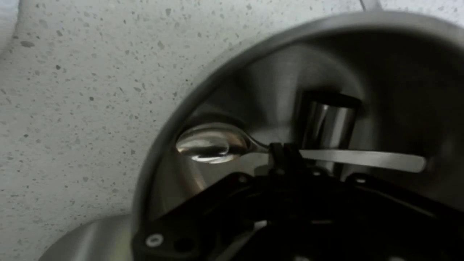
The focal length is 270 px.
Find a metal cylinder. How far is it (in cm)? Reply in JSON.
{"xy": [331, 107], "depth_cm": 17.4}
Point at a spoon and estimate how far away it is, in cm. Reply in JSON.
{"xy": [215, 142], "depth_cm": 18.7}
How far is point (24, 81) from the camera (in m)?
0.17
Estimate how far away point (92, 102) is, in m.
0.18
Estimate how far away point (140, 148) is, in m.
0.20
